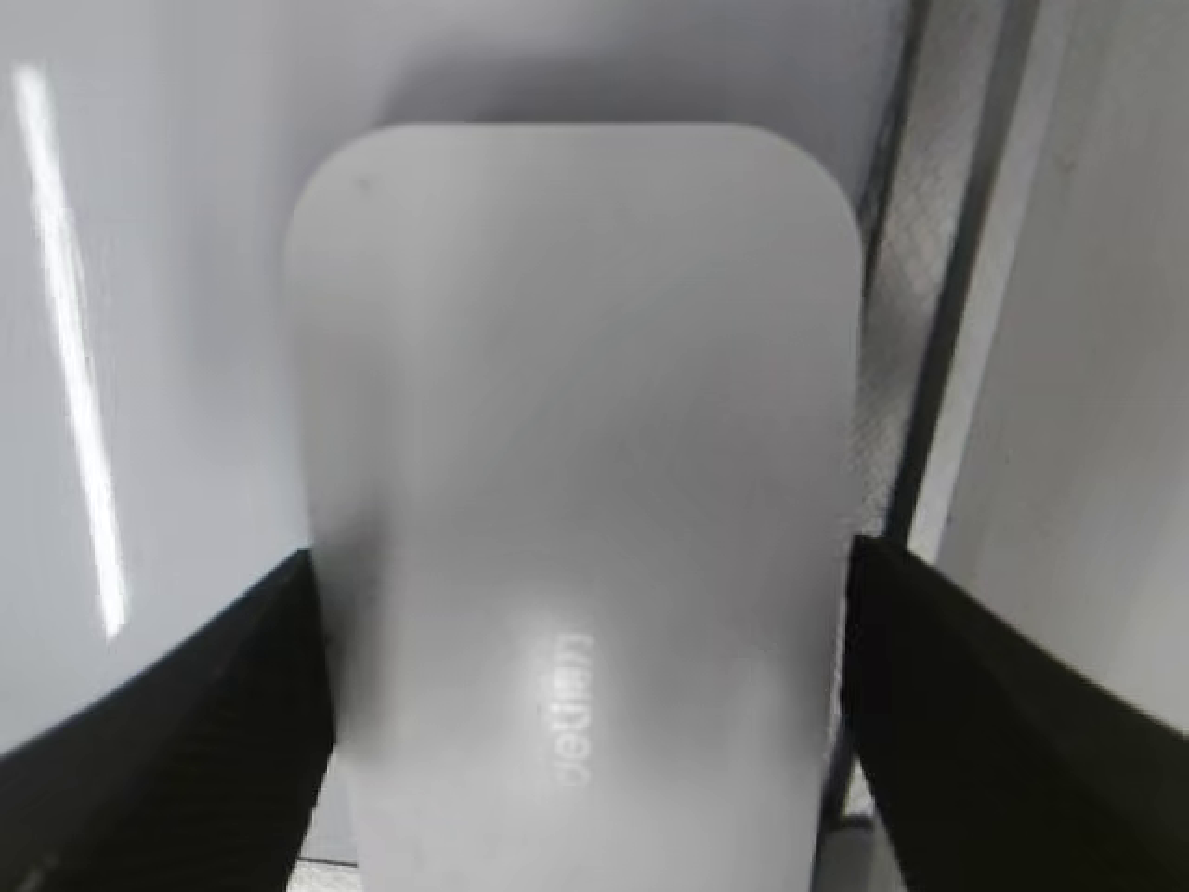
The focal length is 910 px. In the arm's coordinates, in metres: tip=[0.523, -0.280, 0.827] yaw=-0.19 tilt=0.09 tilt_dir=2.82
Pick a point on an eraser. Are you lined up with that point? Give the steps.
Eraser: at (578, 504)
Where the gripper would land: (589, 603)
Gap right in the image ≈ -0.001 m
Gap up in the image ≈ 0.021 m
Image right, in the arm's axes = (cos(yaw), sin(yaw)) = (cos(-0.19), sin(-0.19)) = (0.982, -0.189)
Image up, in the arm's axes = (-sin(yaw), cos(yaw)) = (0.189, 0.982)
Move = gap right × image right + gap up × image up = -0.001 × (0.982, -0.189) + 0.021 × (0.189, 0.982) = (0.003, 0.021) m
New position = tip + move = (0.523, -0.280) + (0.003, 0.021) = (0.526, -0.259) m
Length of the move = √(0.003² + 0.021²) = 0.021 m
Lined up (within 0.02 m)? 0.021 ≥ 0.02, so no
